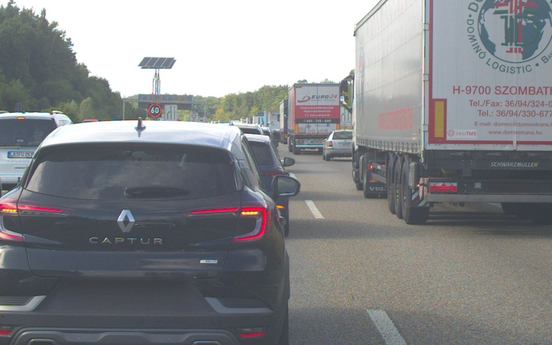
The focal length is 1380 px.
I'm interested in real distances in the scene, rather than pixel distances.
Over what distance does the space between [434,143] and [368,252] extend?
7.65 ft

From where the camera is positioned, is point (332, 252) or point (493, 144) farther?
point (493, 144)

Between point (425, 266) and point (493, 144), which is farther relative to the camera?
point (493, 144)

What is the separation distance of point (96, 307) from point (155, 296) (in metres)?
0.31

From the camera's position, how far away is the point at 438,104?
18595mm

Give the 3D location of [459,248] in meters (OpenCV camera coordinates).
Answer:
(2.43, 0.99, 18.23)

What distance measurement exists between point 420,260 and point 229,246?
9.16 metres

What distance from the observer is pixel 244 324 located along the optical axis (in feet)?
23.9

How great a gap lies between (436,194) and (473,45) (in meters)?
2.45

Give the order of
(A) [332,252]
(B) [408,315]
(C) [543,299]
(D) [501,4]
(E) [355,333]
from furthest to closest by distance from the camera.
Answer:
(D) [501,4] > (A) [332,252] > (C) [543,299] > (B) [408,315] > (E) [355,333]

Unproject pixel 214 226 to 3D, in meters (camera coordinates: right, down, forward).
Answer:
(-0.32, 0.28, 7.27)

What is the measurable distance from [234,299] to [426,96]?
1285cm

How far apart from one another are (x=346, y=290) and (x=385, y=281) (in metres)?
1.01

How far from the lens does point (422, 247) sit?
18.1m

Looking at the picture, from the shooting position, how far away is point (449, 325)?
10.9m

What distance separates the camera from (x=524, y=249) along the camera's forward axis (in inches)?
714

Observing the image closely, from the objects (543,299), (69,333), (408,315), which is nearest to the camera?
(69,333)

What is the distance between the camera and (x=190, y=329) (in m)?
7.23

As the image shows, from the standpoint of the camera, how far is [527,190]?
1904 centimetres

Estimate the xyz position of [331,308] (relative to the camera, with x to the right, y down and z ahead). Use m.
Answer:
(0.47, 1.15, 11.68)

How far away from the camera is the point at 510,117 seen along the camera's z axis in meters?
18.7

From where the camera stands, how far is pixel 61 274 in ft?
23.8

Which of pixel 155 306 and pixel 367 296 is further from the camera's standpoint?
pixel 367 296
